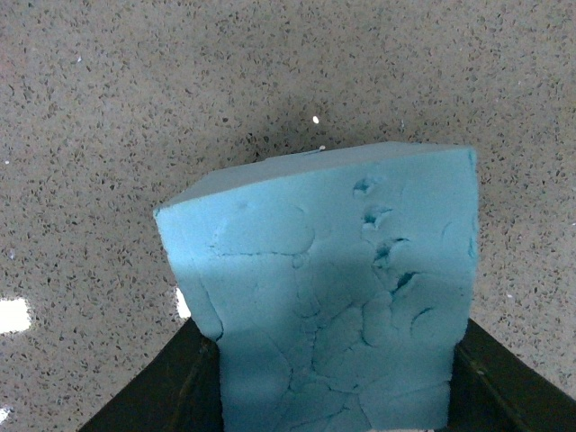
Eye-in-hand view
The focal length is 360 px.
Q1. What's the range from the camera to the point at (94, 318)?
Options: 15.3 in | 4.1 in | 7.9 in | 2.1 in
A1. 7.9 in

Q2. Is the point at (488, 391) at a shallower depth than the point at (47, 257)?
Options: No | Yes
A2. Yes

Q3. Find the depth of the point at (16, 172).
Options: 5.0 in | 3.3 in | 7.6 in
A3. 7.6 in

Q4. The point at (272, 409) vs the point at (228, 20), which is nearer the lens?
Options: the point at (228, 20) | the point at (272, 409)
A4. the point at (272, 409)

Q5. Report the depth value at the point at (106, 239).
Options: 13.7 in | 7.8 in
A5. 7.8 in

